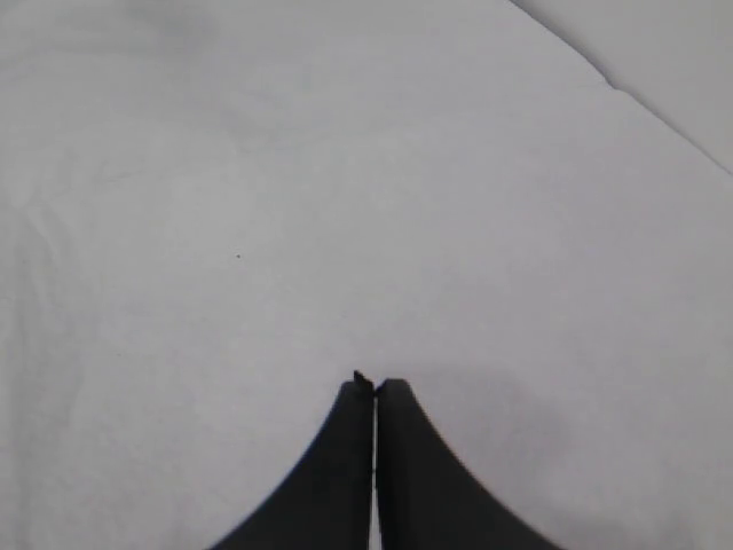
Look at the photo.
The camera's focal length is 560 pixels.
Let me know how far beyond the spot at 268,397 the spot at 669,306 sits along the viewing direction.
=> 5.1 centimetres
How far off is the spot at 278,392 from whoever took this picture?
=> 23.3 centimetres
Is distance camera to the spot at 467,166 smaller than 20 centimetres?
=> no
How far is the spot at 189,85 from where the picture was taken?
=> 38.6 centimetres
Q: distance between the spot at 268,397 and the spot at 278,392?
=> 0.5 centimetres
I want to know how far the spot at 199,167 is from the camera.
=> 32.8 centimetres
Give the 3D distance separating the spot at 199,167 and the spot at 189,85.
=> 9.0 centimetres
